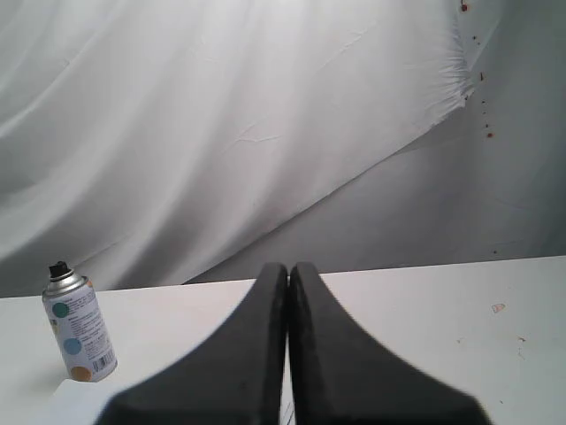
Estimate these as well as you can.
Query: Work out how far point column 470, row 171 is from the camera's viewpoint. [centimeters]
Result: 90 centimeters
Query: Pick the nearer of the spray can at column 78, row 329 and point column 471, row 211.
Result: the spray can at column 78, row 329
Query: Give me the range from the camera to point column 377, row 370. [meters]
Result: 0.07 meters
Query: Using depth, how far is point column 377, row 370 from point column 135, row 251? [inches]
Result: 44 inches
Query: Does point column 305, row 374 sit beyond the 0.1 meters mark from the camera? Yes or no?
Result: no
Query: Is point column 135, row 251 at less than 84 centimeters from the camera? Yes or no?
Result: no
